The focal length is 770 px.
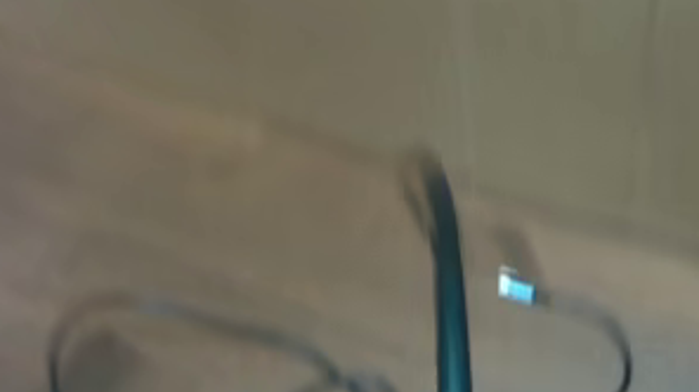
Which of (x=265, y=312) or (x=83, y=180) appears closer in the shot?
(x=265, y=312)

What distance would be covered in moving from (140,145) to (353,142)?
0.780 feet

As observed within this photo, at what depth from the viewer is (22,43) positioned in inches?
39.44

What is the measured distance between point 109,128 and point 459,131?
41.4 centimetres

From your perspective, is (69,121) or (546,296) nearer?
(546,296)

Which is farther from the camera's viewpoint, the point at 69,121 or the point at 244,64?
the point at 69,121

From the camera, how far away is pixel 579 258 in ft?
2.091

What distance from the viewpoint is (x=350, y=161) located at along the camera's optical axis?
0.764m

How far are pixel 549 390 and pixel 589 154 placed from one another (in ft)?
0.605

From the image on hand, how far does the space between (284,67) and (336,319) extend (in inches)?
9.29

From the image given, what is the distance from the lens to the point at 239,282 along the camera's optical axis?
706 millimetres

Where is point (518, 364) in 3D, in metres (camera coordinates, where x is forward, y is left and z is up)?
(0.594, -0.134, -0.133)

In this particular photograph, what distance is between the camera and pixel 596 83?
51.7 centimetres

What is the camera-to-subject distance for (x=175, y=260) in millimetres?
739

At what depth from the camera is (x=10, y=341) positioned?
0.725m

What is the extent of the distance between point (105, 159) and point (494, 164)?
1.380ft

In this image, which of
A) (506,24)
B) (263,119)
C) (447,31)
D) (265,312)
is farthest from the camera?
(263,119)

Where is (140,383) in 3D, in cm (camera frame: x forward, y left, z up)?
(66.6, 16.6, -15.3)

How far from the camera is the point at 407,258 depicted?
26.77 inches

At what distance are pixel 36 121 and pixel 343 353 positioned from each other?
479mm

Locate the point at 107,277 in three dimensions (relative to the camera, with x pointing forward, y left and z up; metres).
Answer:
(0.743, 0.215, -0.073)

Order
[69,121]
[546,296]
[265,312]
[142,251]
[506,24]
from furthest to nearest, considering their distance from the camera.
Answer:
[69,121]
[142,251]
[265,312]
[546,296]
[506,24]

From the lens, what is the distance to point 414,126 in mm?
677
